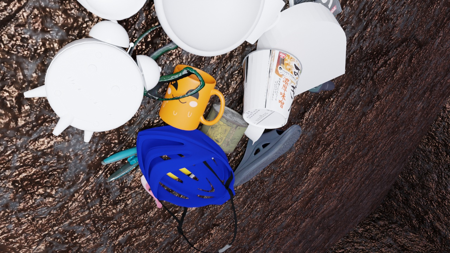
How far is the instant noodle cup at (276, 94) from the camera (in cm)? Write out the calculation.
Edge pixels: (272, 49), (272, 128)
True size across the line of sight ≈ 15.8 cm
Size in the image = 128 - 49 = 79 px
Focal length ≈ 320 px
Depth = focal length × true size / size in the image = 320 × 15.8 / 79 = 64.0 cm
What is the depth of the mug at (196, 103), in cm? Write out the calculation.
Edge pixels: (202, 70), (180, 129)
True size across the line of sight ≈ 11.5 cm
Size in the image = √((202 - 180)² + (129 - 70)²) = 63 px
Depth = focal length × true size / size in the image = 320 × 11.5 / 63 = 58.4 cm
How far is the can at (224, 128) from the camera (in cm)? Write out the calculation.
Edge pixels: (206, 116), (241, 137)
True size across the line of sight ≈ 9.0 cm
Size in the image = √((241 - 206)² + (137 - 116)²) = 41 px
Depth = focal length × true size / size in the image = 320 × 9.0 / 41 = 70.2 cm
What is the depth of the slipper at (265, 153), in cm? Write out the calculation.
Edge pixels: (234, 178), (300, 127)
True size across the line of sight ≈ 23.3 cm
Size in the image = √((300 - 234)² + (178 - 127)²) = 83 px
Depth = focal length × true size / size in the image = 320 × 23.3 / 83 = 89.8 cm
